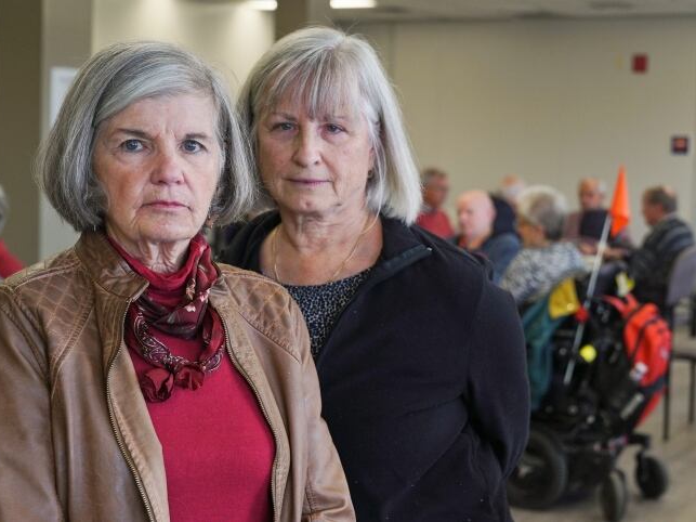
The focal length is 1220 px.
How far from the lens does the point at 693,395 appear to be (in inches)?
301

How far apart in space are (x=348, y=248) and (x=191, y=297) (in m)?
0.54

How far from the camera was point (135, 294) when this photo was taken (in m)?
1.37

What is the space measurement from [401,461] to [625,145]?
1175cm

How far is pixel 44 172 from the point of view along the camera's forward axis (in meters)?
1.44

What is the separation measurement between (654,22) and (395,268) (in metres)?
11.7

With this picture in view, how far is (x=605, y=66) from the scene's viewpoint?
13.2 m

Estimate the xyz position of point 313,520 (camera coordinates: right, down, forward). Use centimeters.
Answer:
(-4, 32, 150)

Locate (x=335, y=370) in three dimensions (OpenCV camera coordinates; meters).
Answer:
(-0.02, 0.16, 1.80)

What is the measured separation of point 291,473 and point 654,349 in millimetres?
4187

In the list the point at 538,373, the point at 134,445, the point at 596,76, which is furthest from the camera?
the point at 596,76

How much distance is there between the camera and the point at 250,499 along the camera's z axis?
1403mm

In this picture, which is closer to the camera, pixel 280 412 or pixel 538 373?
pixel 280 412

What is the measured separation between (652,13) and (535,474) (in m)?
8.42

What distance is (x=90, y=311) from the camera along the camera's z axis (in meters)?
1.38

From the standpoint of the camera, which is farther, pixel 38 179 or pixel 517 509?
pixel 517 509

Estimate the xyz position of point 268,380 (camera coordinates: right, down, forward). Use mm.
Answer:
(-96, 146, 1483)

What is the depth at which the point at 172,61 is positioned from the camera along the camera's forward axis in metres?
1.43

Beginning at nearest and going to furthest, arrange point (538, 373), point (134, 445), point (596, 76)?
point (134, 445), point (538, 373), point (596, 76)

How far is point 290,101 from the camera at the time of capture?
1813mm

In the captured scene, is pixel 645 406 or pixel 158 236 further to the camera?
pixel 645 406

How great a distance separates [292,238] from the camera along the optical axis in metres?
1.93

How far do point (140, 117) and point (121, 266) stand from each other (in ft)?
0.57
